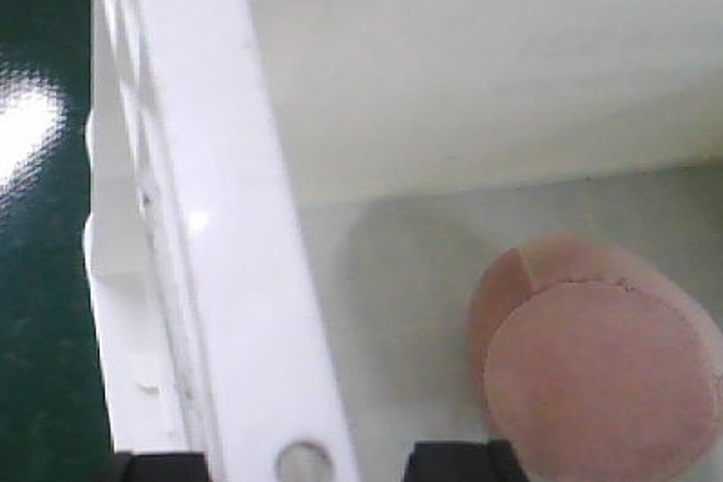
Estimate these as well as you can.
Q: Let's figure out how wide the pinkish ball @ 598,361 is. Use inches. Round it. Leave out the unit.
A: 3
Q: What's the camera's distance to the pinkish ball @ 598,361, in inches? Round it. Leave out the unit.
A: 12
